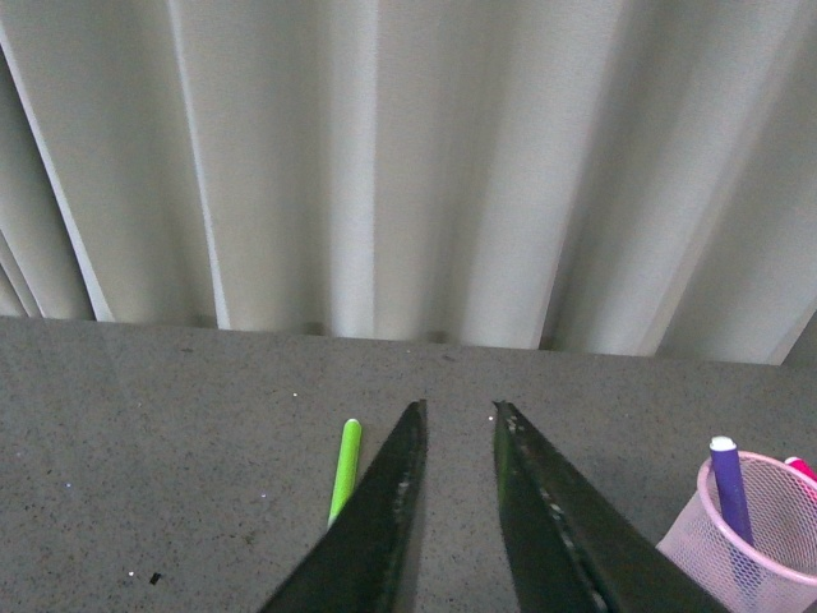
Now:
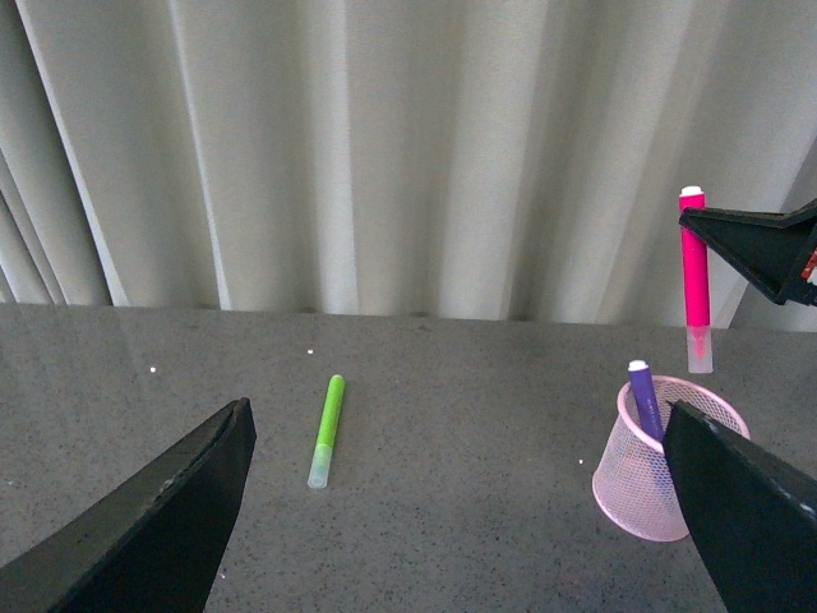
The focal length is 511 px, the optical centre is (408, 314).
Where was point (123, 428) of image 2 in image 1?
[102, 483]
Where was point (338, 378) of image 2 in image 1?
[354, 423]
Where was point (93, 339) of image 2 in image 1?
[72, 363]
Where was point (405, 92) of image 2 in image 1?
[442, 92]
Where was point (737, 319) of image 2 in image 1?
[792, 355]
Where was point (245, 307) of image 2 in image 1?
[246, 327]
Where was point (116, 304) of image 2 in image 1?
[99, 319]
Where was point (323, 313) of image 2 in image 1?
[334, 336]
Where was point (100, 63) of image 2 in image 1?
[79, 44]
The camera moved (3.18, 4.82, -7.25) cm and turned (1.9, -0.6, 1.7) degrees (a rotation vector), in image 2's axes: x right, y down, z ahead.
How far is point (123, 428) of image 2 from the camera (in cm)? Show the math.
Same point in image 1: (102, 483)
Lens distortion: small
With the camera's turn undone = (102, 483) rotated by (-1.9, 0.6, -1.7) degrees = (111, 510)
Shift in y = 510 - 428 = 82 px
Pixels from centre = 510 - 314 = 196 px
Depth = (focal length · move down - pixels from centre · move ahead) / shift = (511 · 4.82 - 196 · (-7.25)) / 82 = (2463.02 - (-1421)) / 82 = 3884.02 / 82 = 47.4 cm
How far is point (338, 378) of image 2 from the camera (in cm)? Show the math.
Same point in image 1: (354, 423)
Lens distortion: small
With the camera's turn undone = (354, 423) rotated by (-1.9, 0.6, -1.7) degrees = (363, 442)
Shift in y = 442 - 378 = 64 px
Pixels from centre = 442 - 314 = 128 px
Depth = (focal length · move down - pixels from centre · move ahead) / shift = (511 · 4.82 - 128 · (-7.25)) / 64 = (2463.02 - (-928)) / 64 = 3391.02 / 64 = 53.0 cm
